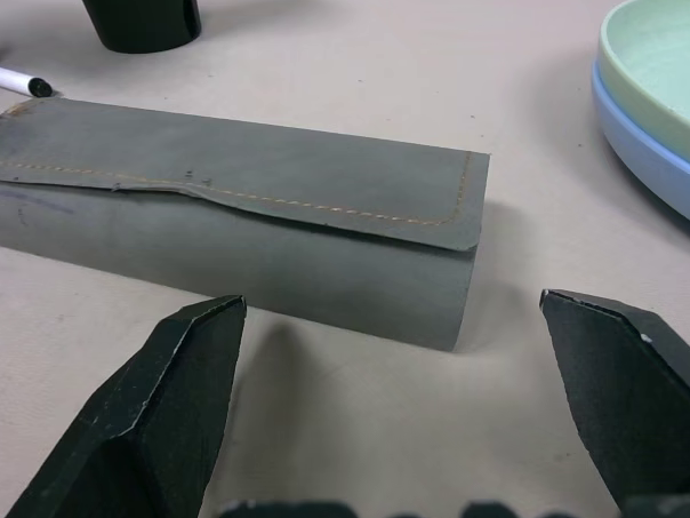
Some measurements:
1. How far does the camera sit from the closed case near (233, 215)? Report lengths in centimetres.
11.0 cm
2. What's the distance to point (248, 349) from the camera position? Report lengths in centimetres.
11.0 cm
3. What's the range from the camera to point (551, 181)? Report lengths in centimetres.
15.8 cm
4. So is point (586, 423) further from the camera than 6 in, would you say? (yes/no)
no
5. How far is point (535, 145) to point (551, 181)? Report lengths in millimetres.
23 mm
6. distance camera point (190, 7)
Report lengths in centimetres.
24.5 cm
